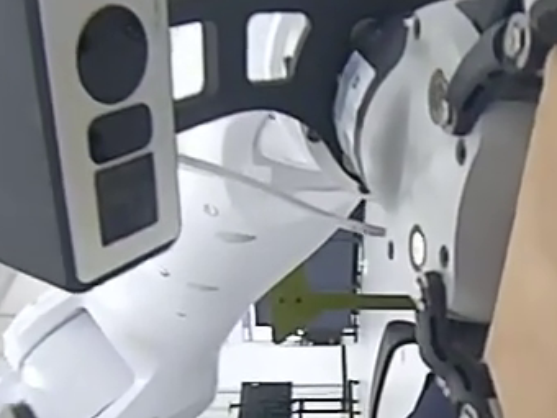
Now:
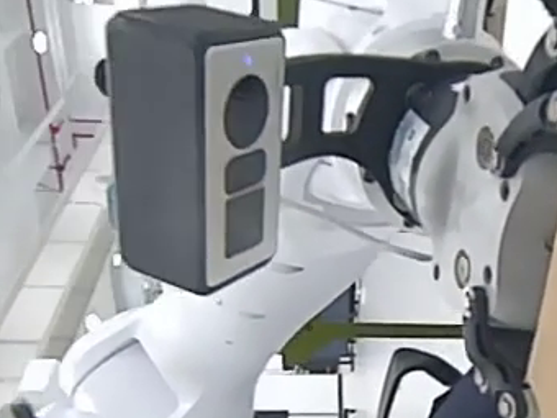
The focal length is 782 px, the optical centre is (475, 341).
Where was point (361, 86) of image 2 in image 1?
[296, 22]
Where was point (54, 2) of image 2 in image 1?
out of view
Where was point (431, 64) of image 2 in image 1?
out of view
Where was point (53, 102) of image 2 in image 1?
hidden
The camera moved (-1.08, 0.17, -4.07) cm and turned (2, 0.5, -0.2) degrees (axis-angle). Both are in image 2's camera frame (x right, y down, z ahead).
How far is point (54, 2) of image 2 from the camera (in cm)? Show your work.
Same point in image 1: out of view, so can't triangulate
Depth by eye ≈ 631.1 cm
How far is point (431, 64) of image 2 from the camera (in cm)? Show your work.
Same point in image 1: out of view, so can't triangulate
Depth by eye ≈ 27.1 cm
